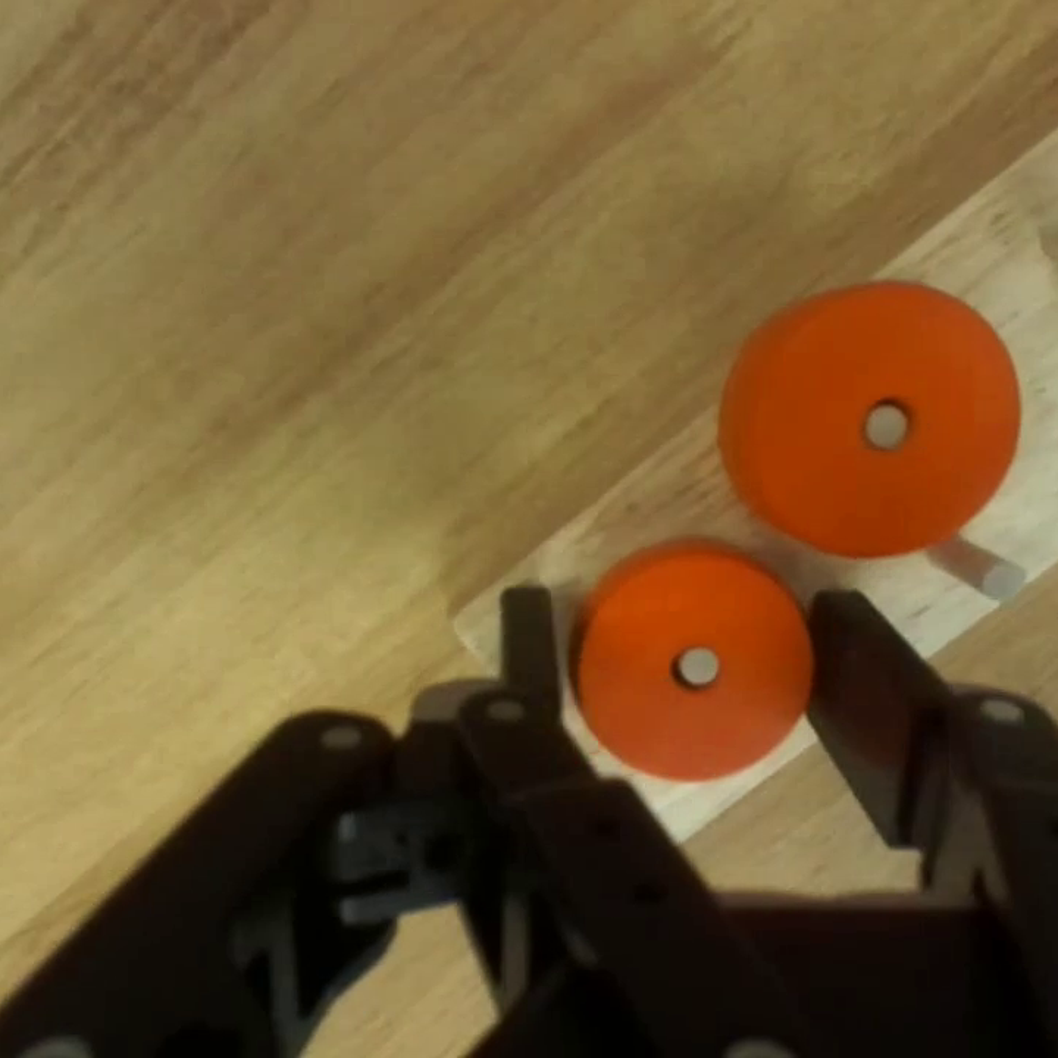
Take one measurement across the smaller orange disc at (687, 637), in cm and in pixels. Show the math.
Physical size: about 3.6 cm
Endpoints: (672, 544), (711, 779)
Size in pixels = sqrt((711 - 672)^2 + (779 - 544)^2) = 238 px
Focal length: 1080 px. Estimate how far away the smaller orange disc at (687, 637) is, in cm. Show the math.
Depth = focal length * physical size / size in pixels = 1080 * 3.6 / 238 = 16.3 cm
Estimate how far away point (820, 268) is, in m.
0.170
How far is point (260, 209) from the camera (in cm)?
16.8
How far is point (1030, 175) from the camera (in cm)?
16.4
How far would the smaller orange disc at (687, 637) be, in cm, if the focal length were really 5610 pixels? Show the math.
Depth = focal length * physical size / size in pixels = 5610 * 3.6 / 238 = 84.9 cm
